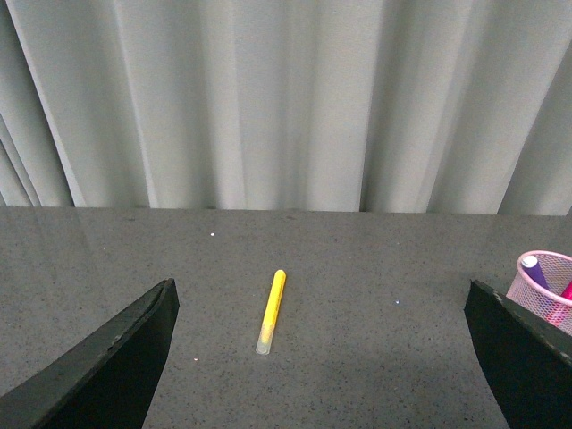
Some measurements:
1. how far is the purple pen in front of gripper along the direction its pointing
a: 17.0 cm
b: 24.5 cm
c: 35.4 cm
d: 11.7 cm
b
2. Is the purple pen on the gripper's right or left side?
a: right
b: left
a
